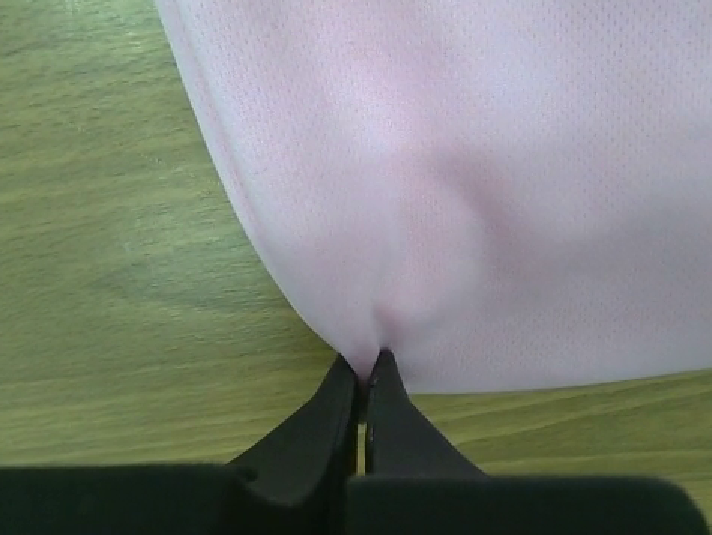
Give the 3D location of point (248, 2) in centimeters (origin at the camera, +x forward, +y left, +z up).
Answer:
(11.4, 2.0, 5.0)

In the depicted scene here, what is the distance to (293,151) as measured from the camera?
0.126 m

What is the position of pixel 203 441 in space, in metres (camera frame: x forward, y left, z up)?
(0.165, 0.042, -0.048)

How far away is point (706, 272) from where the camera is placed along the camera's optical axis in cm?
13.5

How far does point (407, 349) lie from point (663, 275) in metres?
0.064

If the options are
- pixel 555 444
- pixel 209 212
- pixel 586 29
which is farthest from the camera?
pixel 555 444

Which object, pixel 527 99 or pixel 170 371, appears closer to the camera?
pixel 527 99

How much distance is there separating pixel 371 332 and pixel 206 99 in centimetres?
6.3

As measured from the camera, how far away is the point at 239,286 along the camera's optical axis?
14.4 centimetres

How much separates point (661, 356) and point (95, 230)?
5.61 inches

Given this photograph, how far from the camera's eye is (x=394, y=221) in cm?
13.1

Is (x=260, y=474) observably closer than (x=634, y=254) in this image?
Yes

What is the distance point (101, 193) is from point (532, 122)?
3.77 inches

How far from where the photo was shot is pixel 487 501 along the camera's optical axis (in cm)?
3.1

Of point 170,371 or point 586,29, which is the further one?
point 170,371

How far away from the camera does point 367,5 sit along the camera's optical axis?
114 mm

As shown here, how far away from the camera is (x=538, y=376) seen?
0.488 ft

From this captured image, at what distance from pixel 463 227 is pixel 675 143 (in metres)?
0.048

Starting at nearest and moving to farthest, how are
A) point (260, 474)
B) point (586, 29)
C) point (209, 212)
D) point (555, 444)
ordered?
1. point (260, 474)
2. point (586, 29)
3. point (209, 212)
4. point (555, 444)

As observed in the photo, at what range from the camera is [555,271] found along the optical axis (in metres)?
0.135

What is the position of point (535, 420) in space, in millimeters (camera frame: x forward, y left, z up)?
(159, -50, -42)

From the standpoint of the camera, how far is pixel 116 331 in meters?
0.151

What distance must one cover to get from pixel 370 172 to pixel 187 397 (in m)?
0.080
